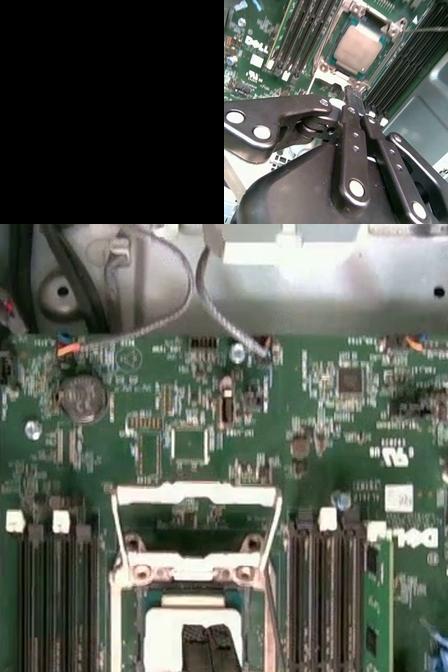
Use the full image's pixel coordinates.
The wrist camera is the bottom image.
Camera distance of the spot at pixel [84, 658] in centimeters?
It's roughly 22.8 centimetres from the lens.
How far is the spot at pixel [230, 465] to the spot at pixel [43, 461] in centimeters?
I get 8.7 centimetres.
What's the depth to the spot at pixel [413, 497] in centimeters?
I'd say 24.3 centimetres.
